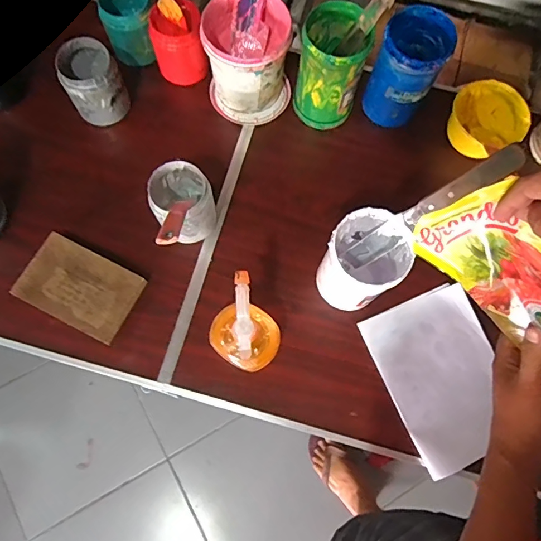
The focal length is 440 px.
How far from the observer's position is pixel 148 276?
0.62 meters

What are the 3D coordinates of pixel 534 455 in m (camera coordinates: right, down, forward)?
(0.232, 0.163, 0.383)

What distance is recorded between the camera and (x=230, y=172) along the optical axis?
665 mm

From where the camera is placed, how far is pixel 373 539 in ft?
2.28

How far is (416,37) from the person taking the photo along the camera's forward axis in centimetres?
63.1

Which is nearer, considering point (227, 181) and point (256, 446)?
point (227, 181)

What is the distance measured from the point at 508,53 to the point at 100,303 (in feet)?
5.03

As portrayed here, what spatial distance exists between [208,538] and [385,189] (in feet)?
3.30

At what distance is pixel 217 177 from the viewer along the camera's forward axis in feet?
2.16

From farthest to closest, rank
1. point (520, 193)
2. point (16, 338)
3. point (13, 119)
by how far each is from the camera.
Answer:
point (13, 119) → point (16, 338) → point (520, 193)

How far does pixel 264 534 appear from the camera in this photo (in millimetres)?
1123

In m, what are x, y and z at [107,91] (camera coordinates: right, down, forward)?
(-0.234, -0.257, 0.626)

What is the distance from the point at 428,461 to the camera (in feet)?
1.85

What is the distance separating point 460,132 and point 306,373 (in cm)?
41.8

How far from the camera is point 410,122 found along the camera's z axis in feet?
2.33

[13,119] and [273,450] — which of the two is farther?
[273,450]

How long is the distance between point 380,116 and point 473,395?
441mm

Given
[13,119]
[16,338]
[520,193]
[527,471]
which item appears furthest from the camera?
[13,119]

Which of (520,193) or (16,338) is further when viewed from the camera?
(16,338)

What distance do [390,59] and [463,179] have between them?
0.831ft

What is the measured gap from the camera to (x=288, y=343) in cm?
61.0

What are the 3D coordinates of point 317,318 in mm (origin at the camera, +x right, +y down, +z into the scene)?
(67, 68, 622)

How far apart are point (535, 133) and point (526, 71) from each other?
967 mm
